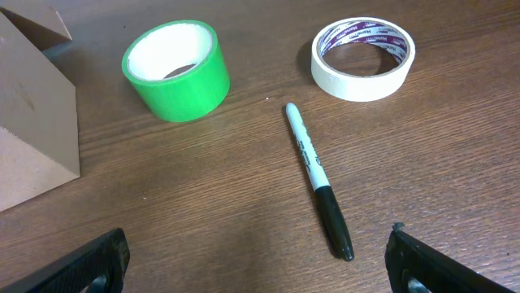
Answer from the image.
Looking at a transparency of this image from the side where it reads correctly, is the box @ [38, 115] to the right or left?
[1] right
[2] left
2

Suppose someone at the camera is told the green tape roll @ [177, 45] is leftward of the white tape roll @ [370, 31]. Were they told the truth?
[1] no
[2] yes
2

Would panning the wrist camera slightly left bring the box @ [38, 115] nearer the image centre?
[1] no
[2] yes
2

